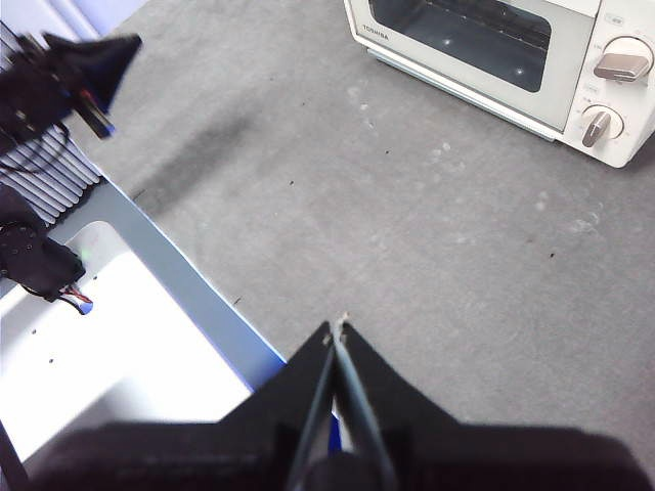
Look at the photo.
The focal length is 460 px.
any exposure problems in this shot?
Yes, the inside of the sink is blown out to nearly pure white.

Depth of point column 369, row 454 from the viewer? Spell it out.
Eight centimetres.

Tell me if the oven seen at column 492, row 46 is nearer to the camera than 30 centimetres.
No.

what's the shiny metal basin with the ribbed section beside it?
a sink with a drainboard

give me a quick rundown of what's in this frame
A grey worktop fills most of the view, with a white appliance with a dark window and two knobs at the top right. A metal sink with a ribbed draining area is on the left, with black robot parts in front of it. The camera's own dark gripper is blurry along the bottom edge.

